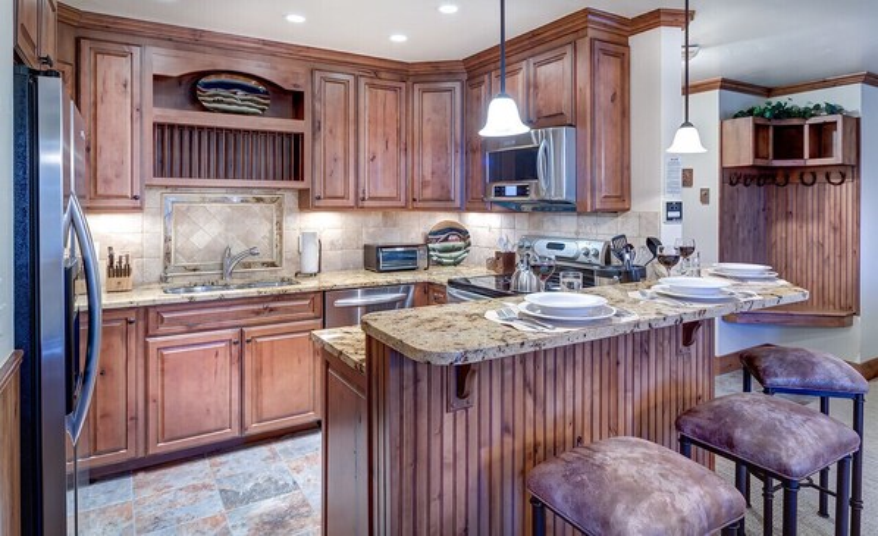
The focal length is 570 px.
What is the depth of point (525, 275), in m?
3.051
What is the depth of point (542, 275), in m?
2.463
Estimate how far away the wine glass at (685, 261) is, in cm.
232.7
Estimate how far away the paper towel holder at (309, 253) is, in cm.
407.8
